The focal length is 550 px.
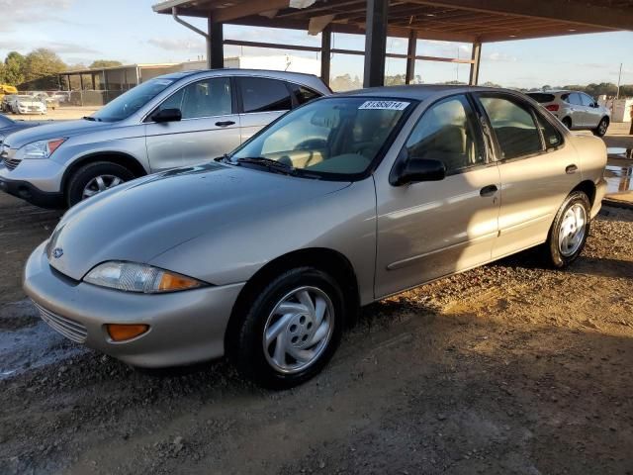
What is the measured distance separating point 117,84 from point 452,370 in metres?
55.0

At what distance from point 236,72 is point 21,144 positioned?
2.59 metres

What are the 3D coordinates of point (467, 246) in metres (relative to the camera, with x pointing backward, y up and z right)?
(-3.85, -0.07, 1.06)

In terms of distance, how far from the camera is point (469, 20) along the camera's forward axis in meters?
14.5

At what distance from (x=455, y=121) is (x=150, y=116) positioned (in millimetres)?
3705

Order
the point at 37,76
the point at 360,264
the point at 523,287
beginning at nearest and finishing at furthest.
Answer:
the point at 360,264
the point at 523,287
the point at 37,76

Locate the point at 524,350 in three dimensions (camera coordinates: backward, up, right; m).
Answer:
(-3.50, -0.72, 1.33)

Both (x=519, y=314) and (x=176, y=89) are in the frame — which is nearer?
(x=519, y=314)

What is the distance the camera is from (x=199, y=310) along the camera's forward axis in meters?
2.57

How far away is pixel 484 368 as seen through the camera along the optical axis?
3277 mm

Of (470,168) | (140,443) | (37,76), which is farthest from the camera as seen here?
(37,76)

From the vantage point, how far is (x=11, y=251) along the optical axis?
17.7 ft

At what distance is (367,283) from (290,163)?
995 mm

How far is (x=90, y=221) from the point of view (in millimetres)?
3086

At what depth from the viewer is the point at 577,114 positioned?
2000 centimetres

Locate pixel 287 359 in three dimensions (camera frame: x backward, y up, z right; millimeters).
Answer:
(-3000, -670, -160)

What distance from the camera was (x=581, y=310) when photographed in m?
4.14

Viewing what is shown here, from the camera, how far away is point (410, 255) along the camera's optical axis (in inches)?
137

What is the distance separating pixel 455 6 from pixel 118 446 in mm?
10481

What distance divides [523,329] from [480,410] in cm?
115

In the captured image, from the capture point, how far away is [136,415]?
2801 millimetres

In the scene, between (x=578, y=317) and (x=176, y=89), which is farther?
(x=176, y=89)

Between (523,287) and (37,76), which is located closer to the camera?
(523,287)
